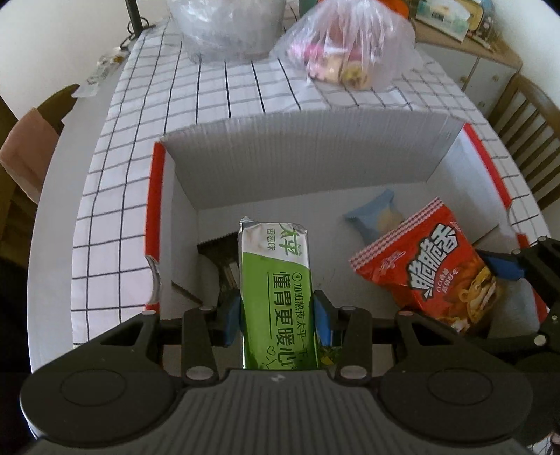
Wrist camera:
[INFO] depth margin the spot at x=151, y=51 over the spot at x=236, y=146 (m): 0.21
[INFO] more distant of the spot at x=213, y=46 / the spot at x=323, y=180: spot at x=213, y=46
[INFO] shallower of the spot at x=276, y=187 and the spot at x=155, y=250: spot at x=155, y=250
